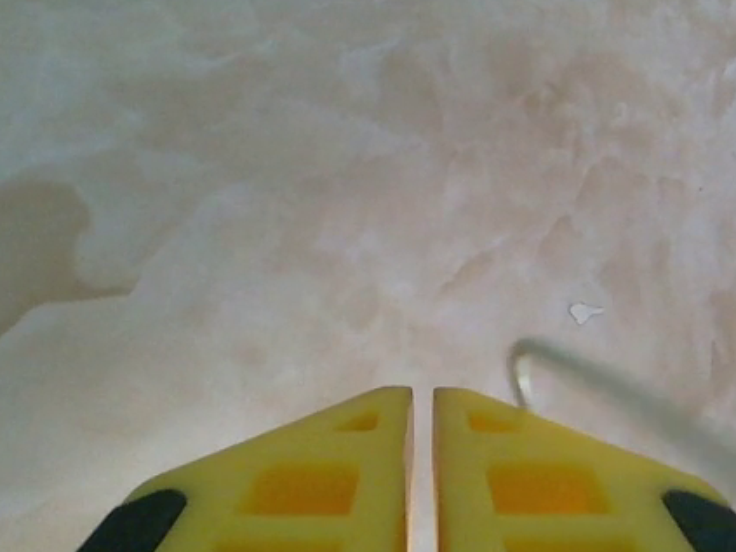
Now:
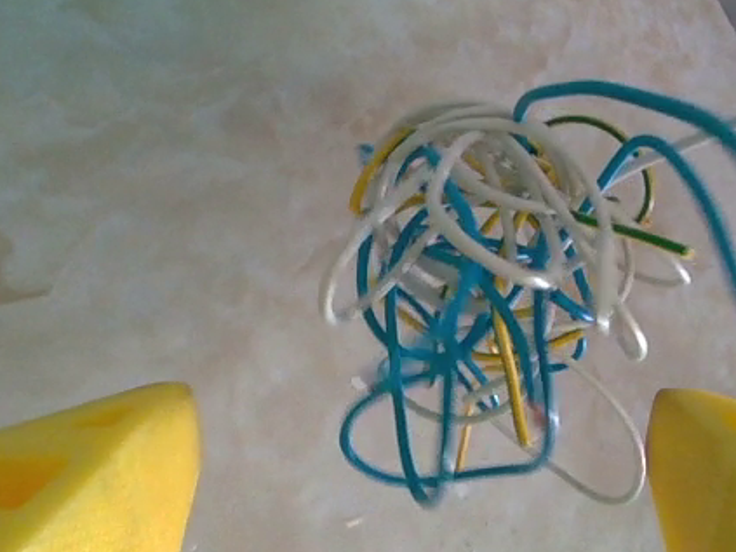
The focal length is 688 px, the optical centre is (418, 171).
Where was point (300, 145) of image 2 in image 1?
[464, 117]
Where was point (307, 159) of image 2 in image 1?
[470, 138]
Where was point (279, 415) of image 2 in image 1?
hidden
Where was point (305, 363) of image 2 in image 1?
hidden
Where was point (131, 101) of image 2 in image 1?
[268, 28]
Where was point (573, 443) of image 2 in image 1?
hidden
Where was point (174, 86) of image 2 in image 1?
[325, 14]
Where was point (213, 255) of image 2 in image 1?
[343, 257]
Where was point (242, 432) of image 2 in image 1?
hidden
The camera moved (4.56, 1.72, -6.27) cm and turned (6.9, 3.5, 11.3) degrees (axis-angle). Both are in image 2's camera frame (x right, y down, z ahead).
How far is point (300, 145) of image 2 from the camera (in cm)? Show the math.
In image 1: (464, 117)
Lens distortion: small
Without the rotation = (464, 117) rotated by (-6.9, -3.5, -11.3) degrees = (419, 196)
Disparity in x = 419 - 300 = 119 px
Pixels from centre = 419 - 418 = 1 px
Depth = (focal length * move right - pixels from centre * move ahead) / disparity = (688 * 4.56 - 1 * (-6.27)) / 119 = (3137.28 - (-6.27)) / 119 = 3143.55 / 119 = 26.4 cm
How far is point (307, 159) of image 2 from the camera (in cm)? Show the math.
In image 1: (470, 138)
Lens distortion: small
Without the rotation = (470, 138) rotated by (-6.9, -3.5, -11.3) degrees = (429, 215)
Disparity in x = 429 - 307 = 122 px
Pixels from centre = 429 - 418 = 11 px
Depth = (focal length * move right - pixels from centre * move ahead) / disparity = (688 * 4.56 - 11 * (-6.27)) / 122 = (3137.28 - (-68.97)) / 122 = 3206.25 / 122 = 26.3 cm
